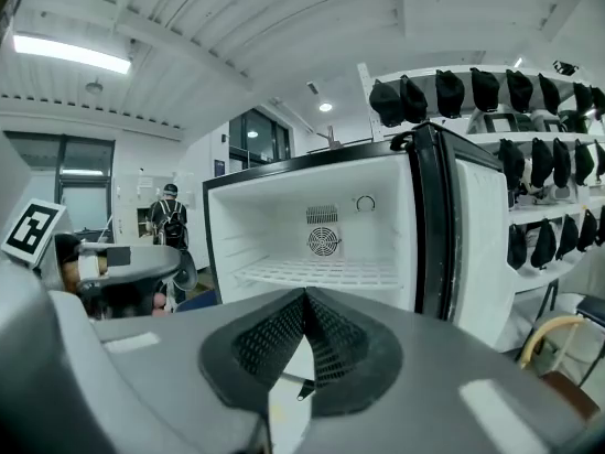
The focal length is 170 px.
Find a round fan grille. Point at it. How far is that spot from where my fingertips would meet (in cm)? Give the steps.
Where the fingertips would meet: pixel (297, 286), depth: about 10.7 cm
Round fan grille: pixel (324, 241), depth: about 50.0 cm
Forward = object depth - fingertip depth = 50.0 - 10.7 = 39.3 cm
Right of the fingertips: about 5.9 cm
Down from the fingertips: about 5.1 cm
Total distance = sqrt(forward^2 + right^2 + down^2) = sqrt(39.3^2 + 5.9^2 + 5.1^2) = 40.1 cm
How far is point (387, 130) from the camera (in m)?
0.903
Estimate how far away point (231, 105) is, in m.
2.316
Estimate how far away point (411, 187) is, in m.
0.223
